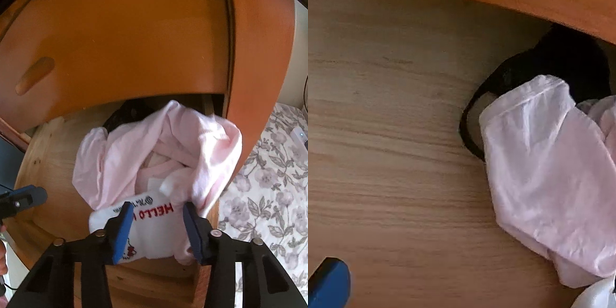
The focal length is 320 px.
Query: At what distance from the camera does the open wooden drawer at (x=356, y=177) appear (centimetres)? Format: JSON
Result: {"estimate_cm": 17.5}
Query: At what distance from the camera does point (x=346, y=60) appear (centimetres)? Format: JSON
Result: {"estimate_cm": 19.9}
Query: At what distance from the camera does the crumpled pink garment at (x=577, y=172) appear (centimetres)? Format: JSON
Result: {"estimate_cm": 17.0}
Query: At what distance from the camera does point (x=460, y=232) appear (centimetres)? Format: JSON
Result: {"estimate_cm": 18.2}
Query: At what distance from the camera does point (x=414, y=304) appear (centimetres)? Format: JSON
Result: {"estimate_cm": 16.0}
Query: At what distance from the camera does point (x=363, y=156) appear (centimetres)? Format: JSON
Result: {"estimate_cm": 18.1}
Query: what is distance between the crumpled pink garment at (x=577, y=172) and point (x=361, y=191)
(in centimetres) Format: JSON
Result: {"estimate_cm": 12.1}
